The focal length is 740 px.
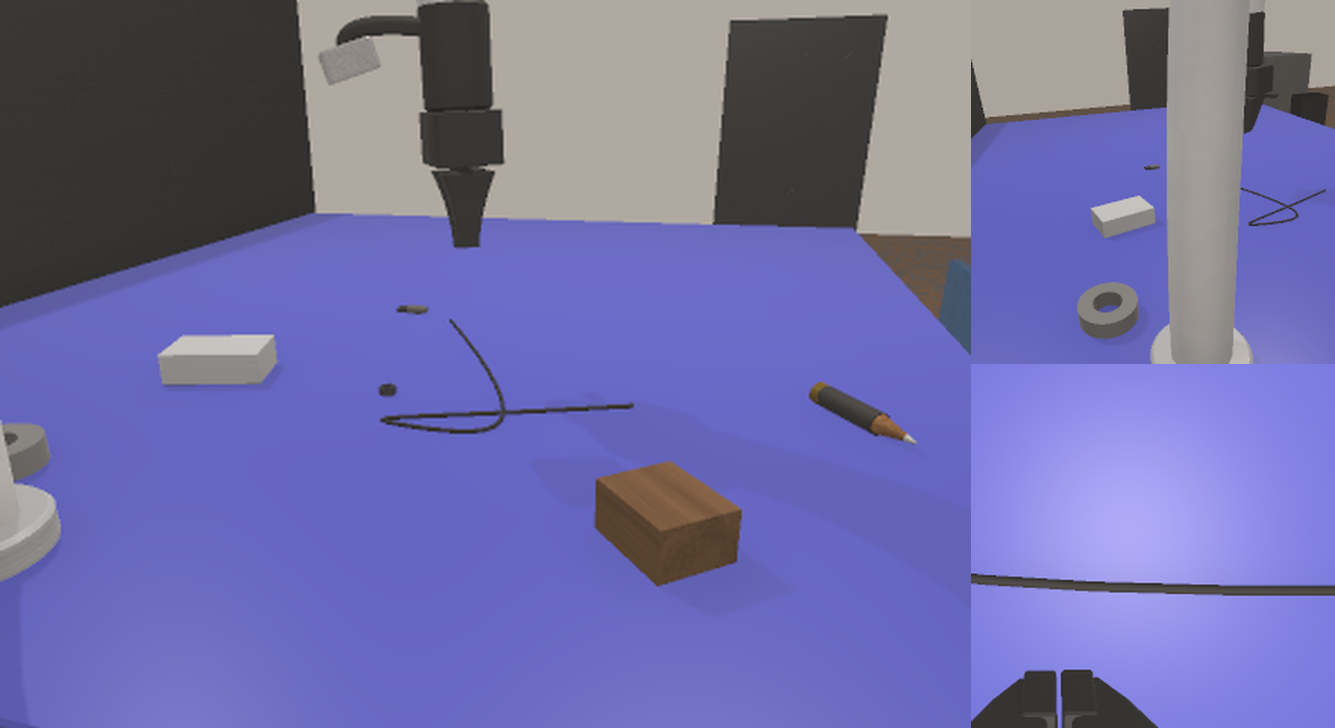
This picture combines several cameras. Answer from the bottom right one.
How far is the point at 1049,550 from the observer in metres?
0.263

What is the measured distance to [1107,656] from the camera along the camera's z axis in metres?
0.279

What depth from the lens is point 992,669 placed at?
0.275m

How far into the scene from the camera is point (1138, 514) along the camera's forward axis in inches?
10.31

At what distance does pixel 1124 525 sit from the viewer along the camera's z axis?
0.263m

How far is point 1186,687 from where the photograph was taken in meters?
0.287

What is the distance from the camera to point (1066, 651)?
27.6 cm
